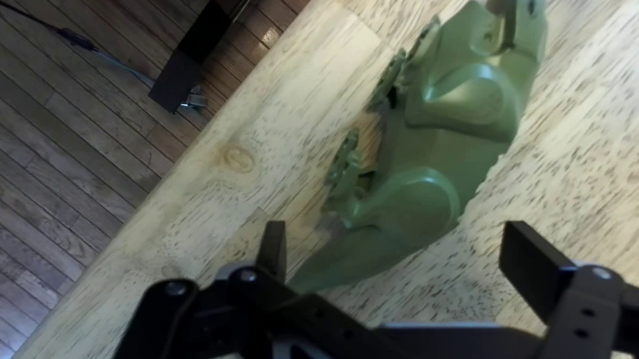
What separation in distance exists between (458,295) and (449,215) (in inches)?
2.85

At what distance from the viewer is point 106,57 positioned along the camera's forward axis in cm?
99.5

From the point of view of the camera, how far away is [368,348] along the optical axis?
7.8cm

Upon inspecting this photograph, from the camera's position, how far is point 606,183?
0.193 m

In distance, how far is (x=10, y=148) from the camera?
1.076 metres

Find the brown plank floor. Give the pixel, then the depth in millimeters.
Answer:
(77, 151), 1090 millimeters

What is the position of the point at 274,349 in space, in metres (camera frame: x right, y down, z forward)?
(-0.011, 0.041, 0.096)

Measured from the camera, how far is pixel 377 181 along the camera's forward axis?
0.529 feet

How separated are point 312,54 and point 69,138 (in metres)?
1.115

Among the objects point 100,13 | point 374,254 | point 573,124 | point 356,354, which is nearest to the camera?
point 356,354

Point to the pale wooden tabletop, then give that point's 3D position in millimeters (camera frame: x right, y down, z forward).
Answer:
(585, 168), at (127, -5, 192)

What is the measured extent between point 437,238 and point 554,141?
8.3 centimetres

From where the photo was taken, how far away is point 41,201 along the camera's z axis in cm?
112.0

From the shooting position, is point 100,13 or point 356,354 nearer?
point 356,354

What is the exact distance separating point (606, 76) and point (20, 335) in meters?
1.541

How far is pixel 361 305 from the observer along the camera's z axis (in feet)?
0.675

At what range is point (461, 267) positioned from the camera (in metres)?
0.201

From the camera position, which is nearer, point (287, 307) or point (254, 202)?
point (287, 307)

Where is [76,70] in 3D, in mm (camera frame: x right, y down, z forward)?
(-624, -280, 1035)
